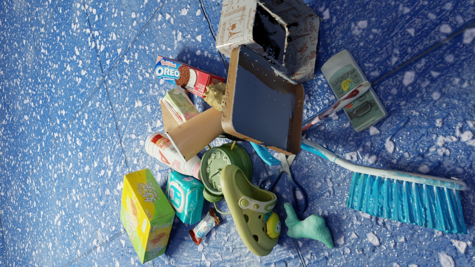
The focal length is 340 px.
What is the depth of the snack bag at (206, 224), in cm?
81.0
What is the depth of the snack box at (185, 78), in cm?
82.3
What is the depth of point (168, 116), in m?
0.876
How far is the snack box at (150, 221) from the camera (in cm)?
89.5
